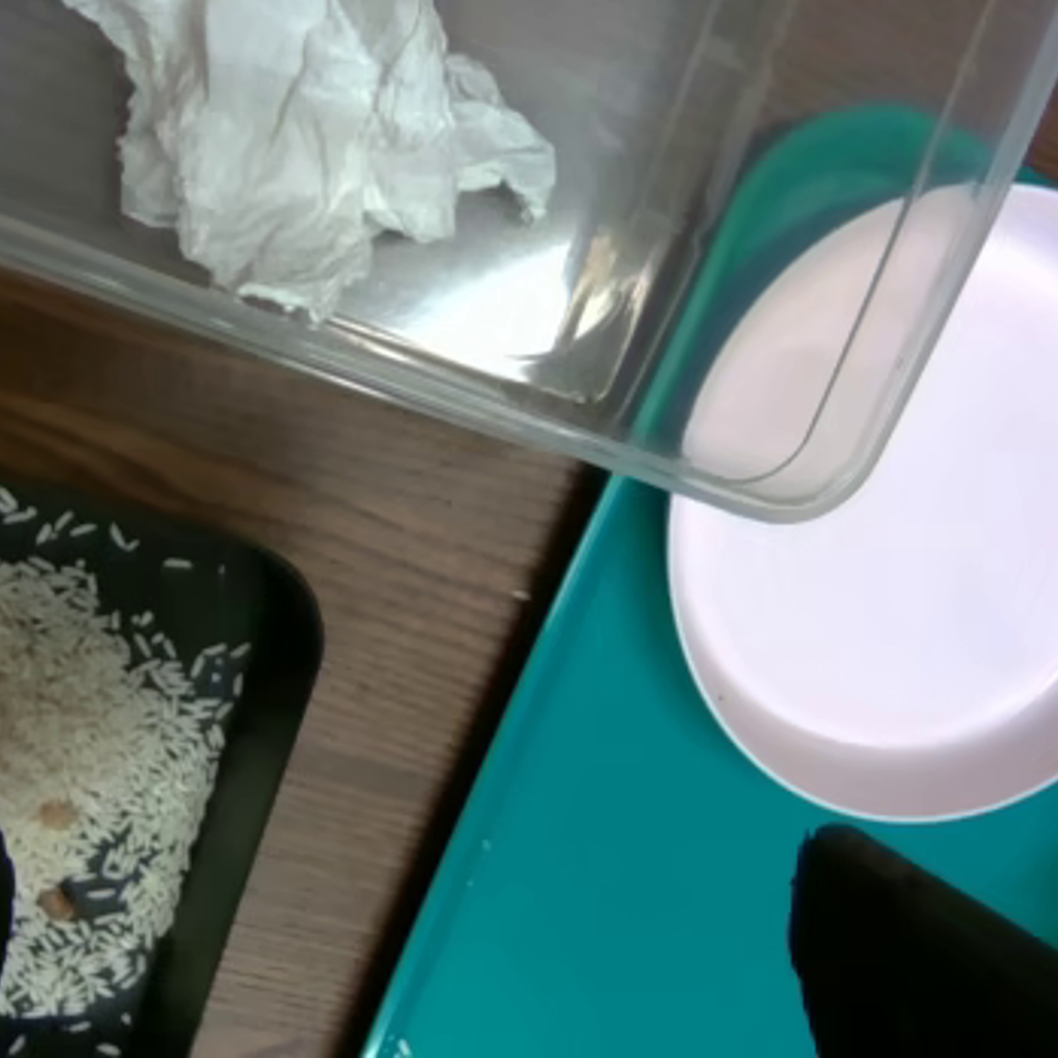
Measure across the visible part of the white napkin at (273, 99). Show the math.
Real span ≈ 7.6 cm
Edge pixels: (122, 164), (440, 29)
Span in the image = √((440 − 122)² + (164 − 29)²) = 345 px
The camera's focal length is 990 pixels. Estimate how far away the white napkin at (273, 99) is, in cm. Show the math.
Depth = focal length × real span / span in the image = 990 × 7.6 / 345 = 21.8 cm
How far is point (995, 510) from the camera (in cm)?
30.6
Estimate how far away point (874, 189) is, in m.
0.273
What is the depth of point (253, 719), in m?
0.269
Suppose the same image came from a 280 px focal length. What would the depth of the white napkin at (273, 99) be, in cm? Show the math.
Depth = focal length × real span / span in the image = 280 × 7.6 / 345 = 6.2 cm
